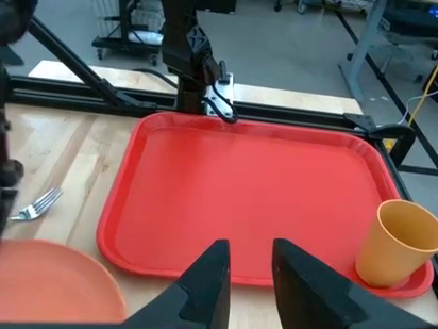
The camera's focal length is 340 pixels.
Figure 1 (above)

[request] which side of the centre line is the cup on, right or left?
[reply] right
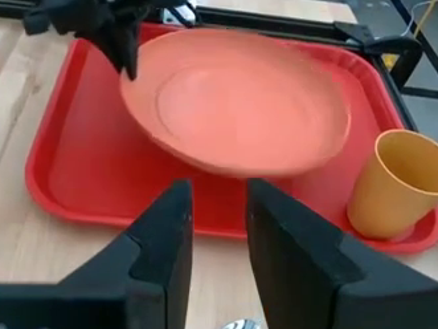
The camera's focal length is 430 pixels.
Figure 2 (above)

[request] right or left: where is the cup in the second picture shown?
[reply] right
